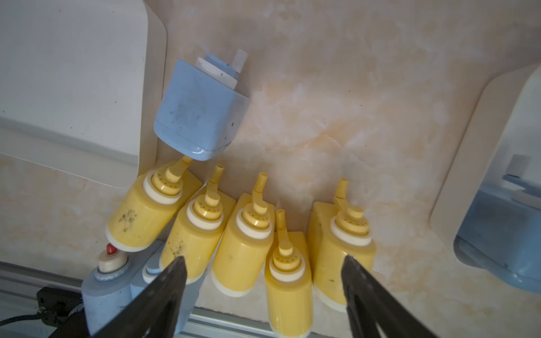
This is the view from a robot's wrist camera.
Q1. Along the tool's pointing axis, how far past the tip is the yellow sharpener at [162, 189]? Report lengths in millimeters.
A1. 80 mm.

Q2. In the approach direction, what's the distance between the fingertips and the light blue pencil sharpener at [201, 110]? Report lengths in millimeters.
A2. 86 mm.

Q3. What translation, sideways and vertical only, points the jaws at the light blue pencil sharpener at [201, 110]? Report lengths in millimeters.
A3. Left: 50 mm and up: 56 mm.

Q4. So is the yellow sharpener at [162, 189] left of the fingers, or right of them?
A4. Left.

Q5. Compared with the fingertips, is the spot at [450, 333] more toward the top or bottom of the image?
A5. Bottom.

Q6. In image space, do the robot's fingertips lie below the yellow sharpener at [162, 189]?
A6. Yes.

